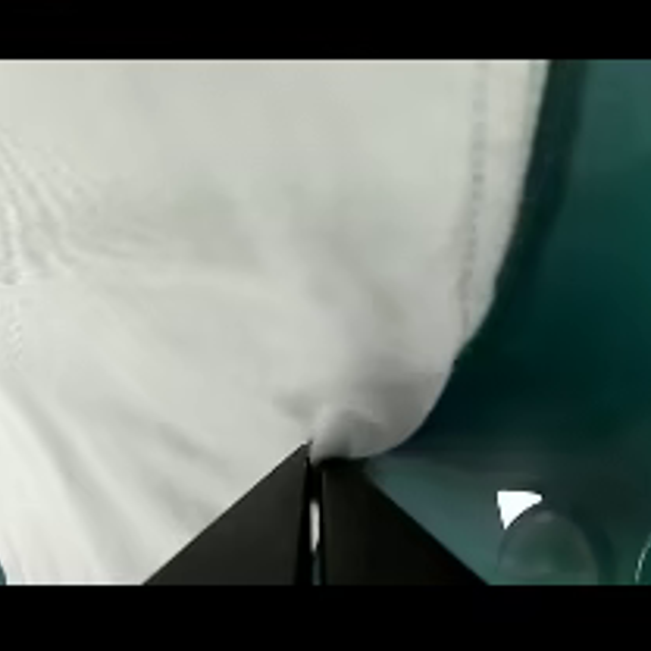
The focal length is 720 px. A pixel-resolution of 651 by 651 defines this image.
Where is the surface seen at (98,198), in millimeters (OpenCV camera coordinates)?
(-50, -28, 156)

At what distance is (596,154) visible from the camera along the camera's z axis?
10.8 centimetres

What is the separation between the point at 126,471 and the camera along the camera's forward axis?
7.76 inches

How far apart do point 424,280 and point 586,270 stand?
27 mm

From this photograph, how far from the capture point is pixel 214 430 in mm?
173

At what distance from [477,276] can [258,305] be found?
0.153 ft

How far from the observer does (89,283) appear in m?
0.169

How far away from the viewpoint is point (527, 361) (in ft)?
0.417

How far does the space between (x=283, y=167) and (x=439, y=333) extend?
4.1 cm

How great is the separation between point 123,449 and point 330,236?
9.7 cm

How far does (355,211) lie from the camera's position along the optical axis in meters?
0.128

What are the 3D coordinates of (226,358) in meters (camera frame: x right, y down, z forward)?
(-0.022, 0.007, 0.159)

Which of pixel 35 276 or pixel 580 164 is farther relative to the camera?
pixel 35 276

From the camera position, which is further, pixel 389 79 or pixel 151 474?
pixel 151 474

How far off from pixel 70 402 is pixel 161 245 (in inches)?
2.64

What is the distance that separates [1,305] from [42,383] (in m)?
0.024

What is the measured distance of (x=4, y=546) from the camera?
257 mm

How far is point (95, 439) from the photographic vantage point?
0.197 meters

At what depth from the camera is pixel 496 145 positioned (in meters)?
0.112

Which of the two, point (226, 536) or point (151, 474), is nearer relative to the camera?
point (226, 536)

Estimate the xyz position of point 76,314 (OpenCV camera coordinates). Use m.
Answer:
(-0.062, -0.003, 0.177)
